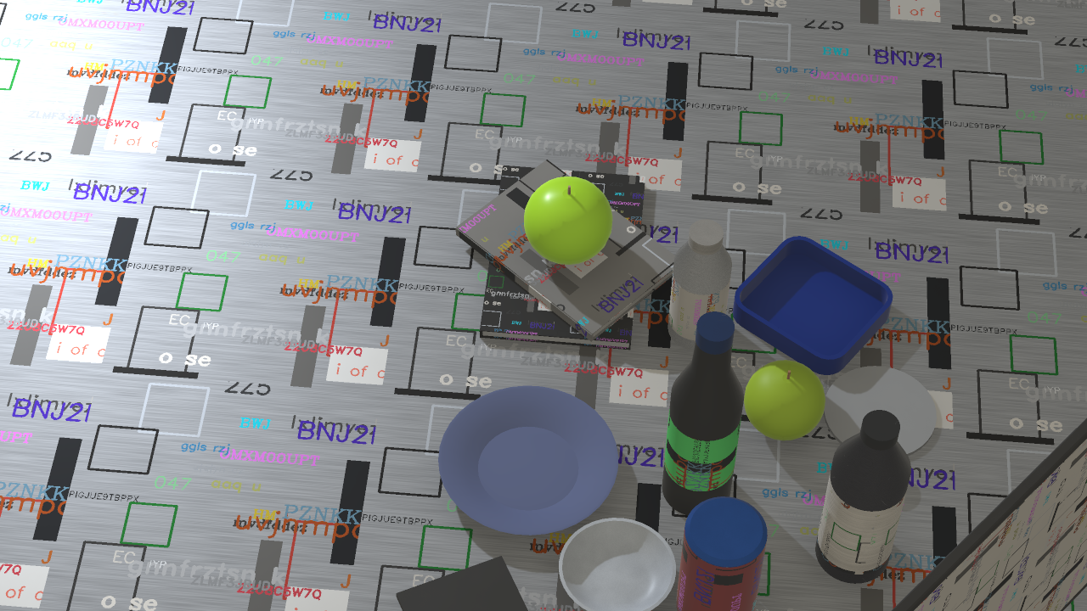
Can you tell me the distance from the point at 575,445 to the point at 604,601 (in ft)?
0.52

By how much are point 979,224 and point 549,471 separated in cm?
50.1

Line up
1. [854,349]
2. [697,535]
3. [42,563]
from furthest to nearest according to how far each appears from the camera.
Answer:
[854,349], [42,563], [697,535]

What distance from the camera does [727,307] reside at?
2.09 meters

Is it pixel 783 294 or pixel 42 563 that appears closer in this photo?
pixel 42 563

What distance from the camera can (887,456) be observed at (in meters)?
1.79

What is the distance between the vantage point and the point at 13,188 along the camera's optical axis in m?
2.17

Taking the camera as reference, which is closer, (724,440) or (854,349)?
(724,440)

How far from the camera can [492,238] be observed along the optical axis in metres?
2.11

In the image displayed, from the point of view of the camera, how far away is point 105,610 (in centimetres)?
188.7

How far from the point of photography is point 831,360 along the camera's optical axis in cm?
202.9

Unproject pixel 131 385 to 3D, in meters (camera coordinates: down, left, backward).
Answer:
(0.072, 0.369, -2.029)

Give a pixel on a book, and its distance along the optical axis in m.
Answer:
[575,285], 2.078 m

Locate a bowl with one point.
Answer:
(616, 566)

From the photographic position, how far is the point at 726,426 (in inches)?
72.86

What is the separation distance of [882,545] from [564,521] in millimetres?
269

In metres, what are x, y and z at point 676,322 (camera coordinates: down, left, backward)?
(0.015, -0.120, -2.044)

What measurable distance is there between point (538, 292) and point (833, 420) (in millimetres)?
292

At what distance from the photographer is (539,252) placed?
2.07m
